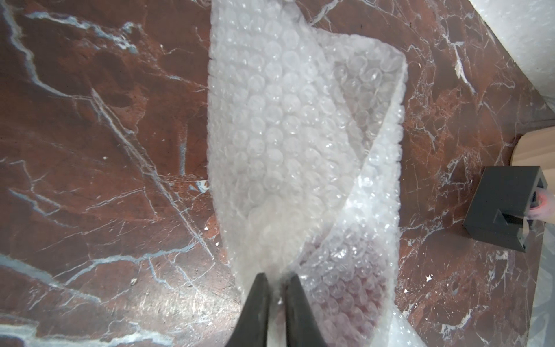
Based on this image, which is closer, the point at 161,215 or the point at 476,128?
the point at 161,215

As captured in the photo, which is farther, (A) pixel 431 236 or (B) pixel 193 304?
(A) pixel 431 236

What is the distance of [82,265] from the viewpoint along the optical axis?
0.129 metres

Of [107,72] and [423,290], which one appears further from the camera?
[423,290]

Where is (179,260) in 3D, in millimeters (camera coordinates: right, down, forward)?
(-75, 64, 151)

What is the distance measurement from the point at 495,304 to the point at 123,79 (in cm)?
63.0

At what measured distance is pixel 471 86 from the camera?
30.7 centimetres

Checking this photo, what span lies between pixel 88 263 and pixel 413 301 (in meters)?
0.359

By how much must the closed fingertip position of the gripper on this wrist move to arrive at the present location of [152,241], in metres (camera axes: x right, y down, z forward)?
(-0.092, -0.003, 0.049)

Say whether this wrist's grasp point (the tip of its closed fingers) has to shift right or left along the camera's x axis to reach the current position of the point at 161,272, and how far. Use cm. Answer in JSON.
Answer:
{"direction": "left", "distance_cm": 8.7}

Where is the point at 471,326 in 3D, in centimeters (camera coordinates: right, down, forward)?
(33.0, 24.4, 32.8)

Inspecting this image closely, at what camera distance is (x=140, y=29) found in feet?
0.452

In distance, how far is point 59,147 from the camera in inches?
4.84

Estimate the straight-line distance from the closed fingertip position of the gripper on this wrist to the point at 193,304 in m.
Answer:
0.102

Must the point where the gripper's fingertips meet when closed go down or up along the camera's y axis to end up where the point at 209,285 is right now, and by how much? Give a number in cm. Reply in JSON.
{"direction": "down", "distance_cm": 3.6}

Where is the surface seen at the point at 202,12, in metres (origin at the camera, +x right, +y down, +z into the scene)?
(-0.058, -0.118, 0.153)

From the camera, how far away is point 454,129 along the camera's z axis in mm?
292

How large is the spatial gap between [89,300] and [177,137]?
0.119 meters

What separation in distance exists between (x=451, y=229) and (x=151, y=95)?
1.358 ft

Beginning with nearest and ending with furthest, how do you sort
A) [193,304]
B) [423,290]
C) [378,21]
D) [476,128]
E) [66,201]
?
[66,201] → [193,304] → [378,21] → [423,290] → [476,128]

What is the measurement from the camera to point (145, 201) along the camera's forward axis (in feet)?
0.465

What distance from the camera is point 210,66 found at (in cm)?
15.6

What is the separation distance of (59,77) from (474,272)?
1.829 feet

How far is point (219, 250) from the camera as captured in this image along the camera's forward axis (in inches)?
6.41

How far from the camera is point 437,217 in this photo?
28.2 centimetres

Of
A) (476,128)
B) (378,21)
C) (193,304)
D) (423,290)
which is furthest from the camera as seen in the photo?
(476,128)

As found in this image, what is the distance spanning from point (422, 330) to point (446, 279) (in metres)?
0.080
